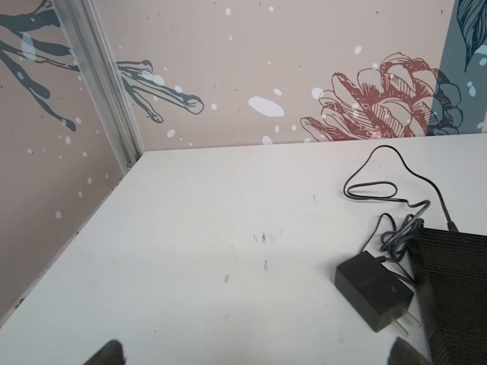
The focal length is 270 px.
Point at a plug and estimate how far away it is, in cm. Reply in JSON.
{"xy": [374, 291], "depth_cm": 20.7}
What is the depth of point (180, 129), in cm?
52.1
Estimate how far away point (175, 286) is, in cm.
26.5
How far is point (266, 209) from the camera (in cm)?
34.1
